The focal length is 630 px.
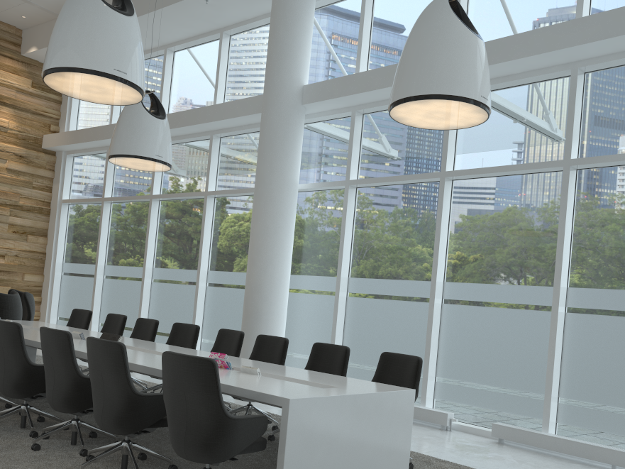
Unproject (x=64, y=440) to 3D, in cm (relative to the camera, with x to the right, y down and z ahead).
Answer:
(-210, 174, 518)

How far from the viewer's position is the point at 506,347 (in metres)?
7.35

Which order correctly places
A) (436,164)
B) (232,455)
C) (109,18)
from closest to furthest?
(232,455)
(109,18)
(436,164)

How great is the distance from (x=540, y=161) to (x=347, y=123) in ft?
10.3

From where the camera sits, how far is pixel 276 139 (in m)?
9.33

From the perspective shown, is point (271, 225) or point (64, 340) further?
point (271, 225)

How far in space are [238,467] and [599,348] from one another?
410 cm

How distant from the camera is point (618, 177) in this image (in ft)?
22.3

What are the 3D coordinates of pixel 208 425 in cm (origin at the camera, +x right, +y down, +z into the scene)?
(-63, 114, 369)

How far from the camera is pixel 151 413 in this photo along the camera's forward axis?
4300 mm

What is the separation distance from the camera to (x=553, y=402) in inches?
266

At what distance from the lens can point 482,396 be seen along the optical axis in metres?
7.45

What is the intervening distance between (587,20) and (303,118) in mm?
4139

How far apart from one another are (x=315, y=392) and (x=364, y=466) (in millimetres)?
716

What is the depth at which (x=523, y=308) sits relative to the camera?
7.28 metres

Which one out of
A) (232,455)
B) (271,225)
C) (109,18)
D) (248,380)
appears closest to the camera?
(232,455)

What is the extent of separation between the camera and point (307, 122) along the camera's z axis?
33.2ft

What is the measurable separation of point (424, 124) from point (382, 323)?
11.6ft

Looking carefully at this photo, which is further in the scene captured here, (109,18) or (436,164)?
(436,164)

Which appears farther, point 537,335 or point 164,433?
point 537,335

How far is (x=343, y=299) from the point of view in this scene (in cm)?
909

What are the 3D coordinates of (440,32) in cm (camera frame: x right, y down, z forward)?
(105, -165, 534)

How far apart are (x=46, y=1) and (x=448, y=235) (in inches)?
366
